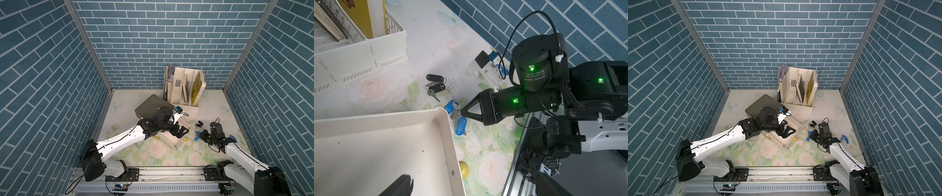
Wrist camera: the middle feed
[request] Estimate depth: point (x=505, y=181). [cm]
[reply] Roughly 33.9 centimeters.
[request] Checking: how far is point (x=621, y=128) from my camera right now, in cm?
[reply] Around 24.7 centimeters.
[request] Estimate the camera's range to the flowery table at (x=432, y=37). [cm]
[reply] 45.4 centimeters, roughly.
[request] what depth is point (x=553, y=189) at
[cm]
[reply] Its depth is about 7.2 centimeters.
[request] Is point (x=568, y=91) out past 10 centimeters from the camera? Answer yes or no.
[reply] yes
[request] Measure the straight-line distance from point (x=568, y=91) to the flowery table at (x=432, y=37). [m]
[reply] Looks like 0.424 meters.
